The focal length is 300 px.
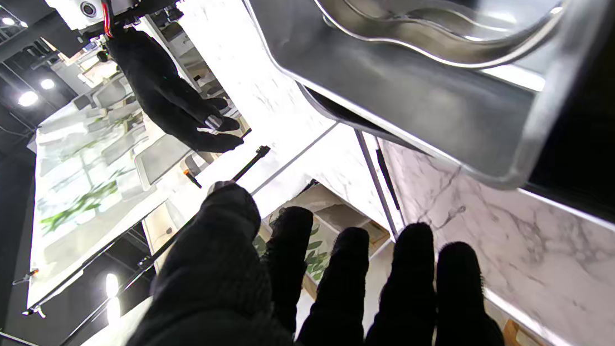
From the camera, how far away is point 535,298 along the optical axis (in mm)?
334

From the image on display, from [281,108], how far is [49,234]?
5.255 ft

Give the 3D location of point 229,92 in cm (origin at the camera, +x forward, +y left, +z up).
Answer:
(90.7, 22.8, 23.3)

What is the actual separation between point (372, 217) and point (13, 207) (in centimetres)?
545.3

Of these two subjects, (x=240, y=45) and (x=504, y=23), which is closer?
(x=504, y=23)

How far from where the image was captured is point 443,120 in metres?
0.183

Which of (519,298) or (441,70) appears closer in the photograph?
(441,70)

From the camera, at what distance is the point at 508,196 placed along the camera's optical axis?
26.1 cm

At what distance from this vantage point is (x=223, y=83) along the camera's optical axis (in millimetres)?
895

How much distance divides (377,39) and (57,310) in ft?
15.115

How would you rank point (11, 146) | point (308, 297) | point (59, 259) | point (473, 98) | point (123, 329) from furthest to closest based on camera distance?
point (11, 146) → point (59, 259) → point (123, 329) → point (308, 297) → point (473, 98)

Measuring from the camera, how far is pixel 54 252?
4.686 ft

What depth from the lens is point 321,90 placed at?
9.58 inches

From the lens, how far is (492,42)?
0.175 metres

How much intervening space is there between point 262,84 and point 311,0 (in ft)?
1.163

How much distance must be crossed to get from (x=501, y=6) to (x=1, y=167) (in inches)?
245.52

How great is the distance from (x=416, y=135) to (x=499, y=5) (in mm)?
81

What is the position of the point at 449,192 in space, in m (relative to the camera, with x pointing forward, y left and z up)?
(0.331, -0.157, -0.022)

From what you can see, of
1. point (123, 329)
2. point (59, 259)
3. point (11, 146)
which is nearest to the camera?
point (123, 329)

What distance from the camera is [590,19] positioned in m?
0.080

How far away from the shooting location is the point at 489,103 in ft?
0.583

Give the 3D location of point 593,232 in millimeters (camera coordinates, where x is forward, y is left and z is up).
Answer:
(213, -210, -44)
